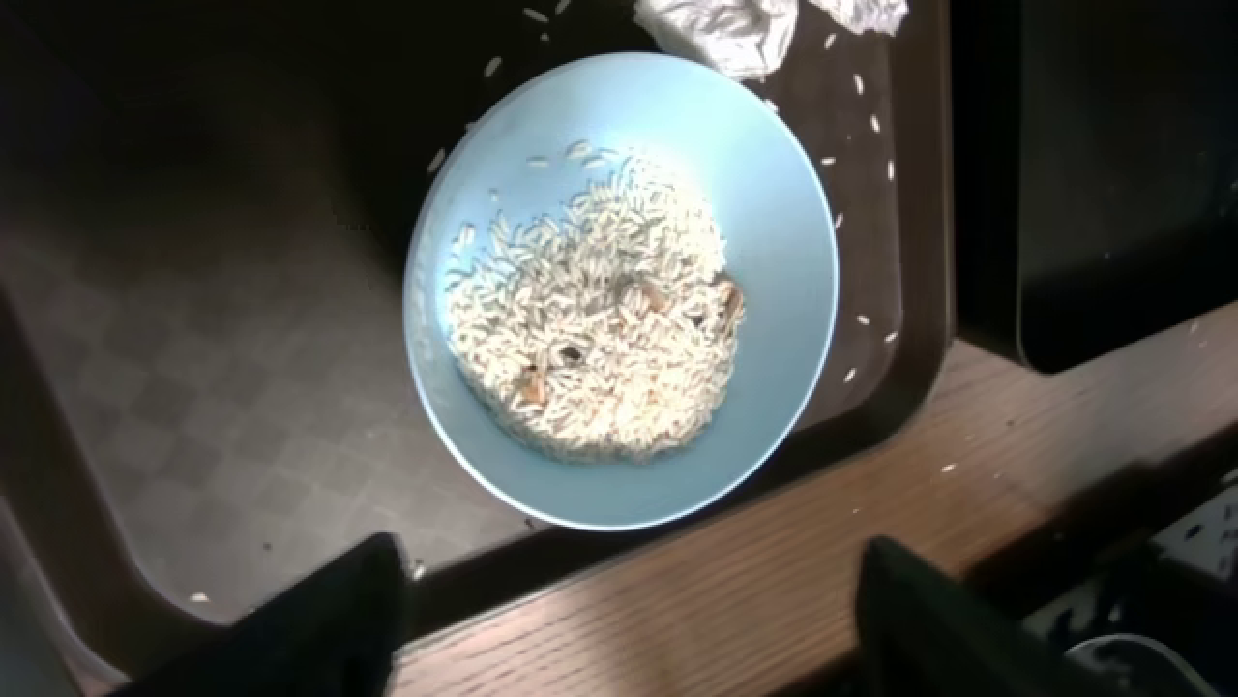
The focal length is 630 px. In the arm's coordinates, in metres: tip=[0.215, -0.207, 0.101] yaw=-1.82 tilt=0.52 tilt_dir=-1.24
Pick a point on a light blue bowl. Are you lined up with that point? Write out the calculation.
Light blue bowl: at (629, 293)
Where the gripper would land: (487, 423)
Gap right in the image ≈ 0.044 m
Gap up in the image ≈ 0.033 m
Image right, in the arm's axes = (cos(yaw), sin(yaw)) = (cos(-1.82), sin(-1.82)) = (-0.247, -0.969)
Image up, in the arm's axes = (-sin(yaw), cos(yaw)) = (0.969, -0.247)
Move = gap right × image right + gap up × image up = 0.044 × (-0.247, -0.969) + 0.033 × (0.969, -0.247) = (0.021, -0.051) m
New position = tip + move = (0.215, -0.207) + (0.021, -0.051) = (0.236, -0.258) m
Length of the move = √(0.021² + (-0.051)²) = 0.055 m
Lined up (within 0.02 m)? 0.055 ≥ 0.02, so no
